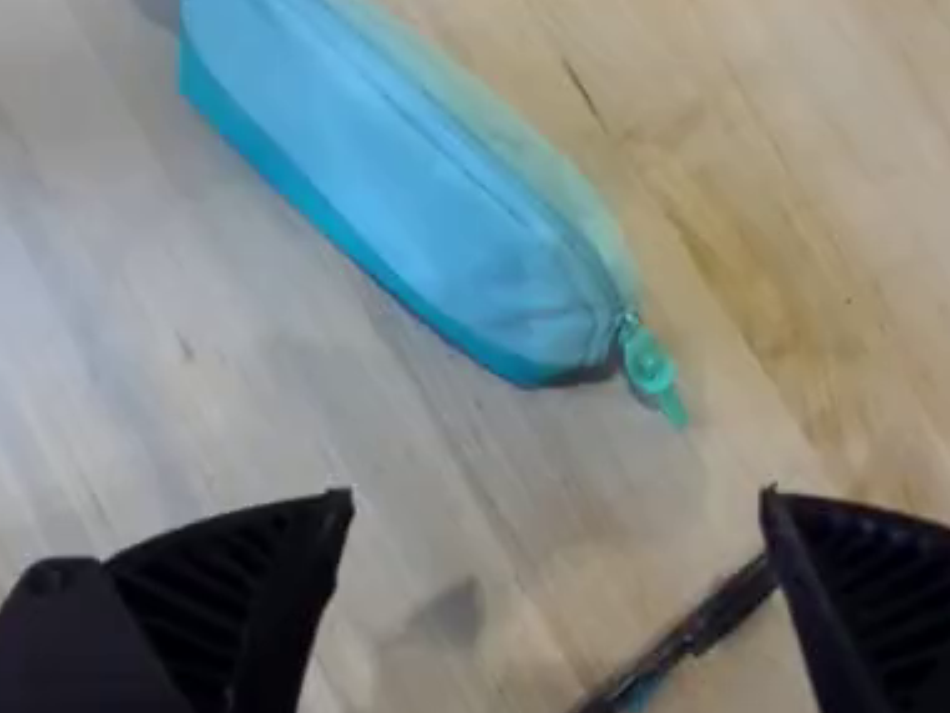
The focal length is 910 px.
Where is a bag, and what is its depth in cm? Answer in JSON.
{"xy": [402, 180], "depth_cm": 33.2}
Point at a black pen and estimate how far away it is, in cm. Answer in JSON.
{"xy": [664, 654], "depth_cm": 37.8}
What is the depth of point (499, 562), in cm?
38.6
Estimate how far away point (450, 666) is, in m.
0.379
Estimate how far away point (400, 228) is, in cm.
35.1
